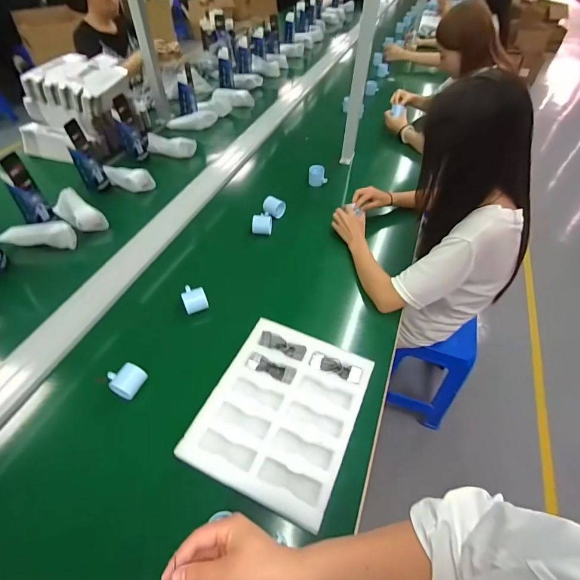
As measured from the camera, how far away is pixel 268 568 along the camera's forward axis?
304 mm

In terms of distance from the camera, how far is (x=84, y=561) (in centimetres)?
83.0

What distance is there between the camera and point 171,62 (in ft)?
5.811

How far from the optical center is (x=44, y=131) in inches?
52.89

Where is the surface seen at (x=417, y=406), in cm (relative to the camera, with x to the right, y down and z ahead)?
(48.8, 44.5, 129.8)

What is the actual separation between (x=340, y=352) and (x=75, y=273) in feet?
3.034

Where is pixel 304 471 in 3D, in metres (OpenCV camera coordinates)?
(0.026, 0.323, 0.603)

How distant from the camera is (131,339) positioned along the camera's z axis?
886 millimetres

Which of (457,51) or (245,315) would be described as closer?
(245,315)

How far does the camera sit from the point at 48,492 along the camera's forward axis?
2.560ft

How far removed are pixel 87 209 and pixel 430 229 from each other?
100.9cm

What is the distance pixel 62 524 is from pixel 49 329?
46.9cm

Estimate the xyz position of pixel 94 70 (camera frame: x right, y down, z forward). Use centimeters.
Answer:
(-75.8, -85.3, 132.1)

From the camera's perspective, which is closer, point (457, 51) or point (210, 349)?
point (210, 349)

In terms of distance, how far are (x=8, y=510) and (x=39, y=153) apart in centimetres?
123.6

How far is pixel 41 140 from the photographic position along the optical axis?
1327mm

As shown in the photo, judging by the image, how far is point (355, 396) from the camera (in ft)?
2.270

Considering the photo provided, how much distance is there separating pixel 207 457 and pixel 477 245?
2.294 ft

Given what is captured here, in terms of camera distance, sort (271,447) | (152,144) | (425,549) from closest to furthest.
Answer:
(425,549)
(271,447)
(152,144)

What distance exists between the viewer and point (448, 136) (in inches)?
28.86

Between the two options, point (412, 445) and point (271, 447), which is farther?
point (412, 445)

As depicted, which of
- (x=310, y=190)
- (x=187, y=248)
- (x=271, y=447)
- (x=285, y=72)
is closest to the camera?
(x=271, y=447)

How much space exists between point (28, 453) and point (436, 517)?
2.743ft
